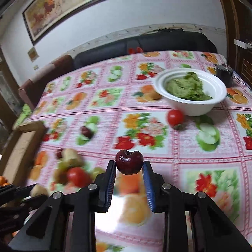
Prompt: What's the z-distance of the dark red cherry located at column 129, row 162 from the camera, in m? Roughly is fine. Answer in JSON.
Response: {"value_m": 0.12}

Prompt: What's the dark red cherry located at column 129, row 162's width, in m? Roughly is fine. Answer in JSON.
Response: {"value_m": 0.03}

